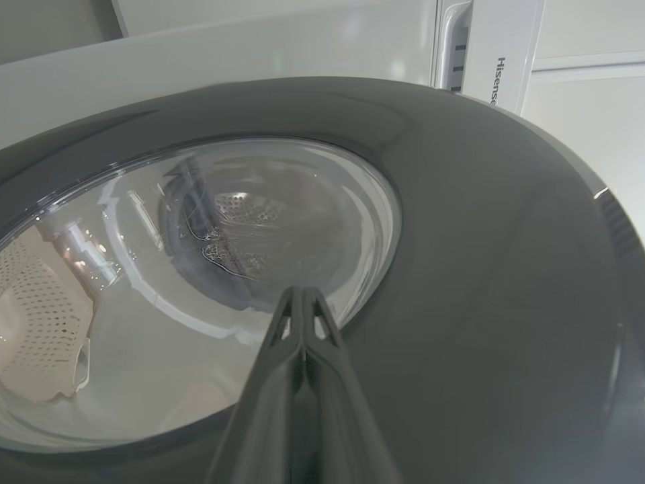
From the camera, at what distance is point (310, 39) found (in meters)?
0.313

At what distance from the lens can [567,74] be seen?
850 mm

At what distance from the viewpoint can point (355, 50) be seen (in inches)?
12.83

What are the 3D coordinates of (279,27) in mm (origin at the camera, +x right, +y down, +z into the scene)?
(-39, -195, 303)

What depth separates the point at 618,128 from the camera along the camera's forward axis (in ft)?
3.118

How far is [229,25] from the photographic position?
29.6 centimetres

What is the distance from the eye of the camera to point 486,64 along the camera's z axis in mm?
358

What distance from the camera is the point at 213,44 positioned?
30.3 cm

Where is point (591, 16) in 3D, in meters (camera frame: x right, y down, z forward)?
(0.614, -0.516, 0.786)

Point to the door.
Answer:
(502,269)

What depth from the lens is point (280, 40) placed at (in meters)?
0.309

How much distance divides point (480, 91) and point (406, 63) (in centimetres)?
9.3
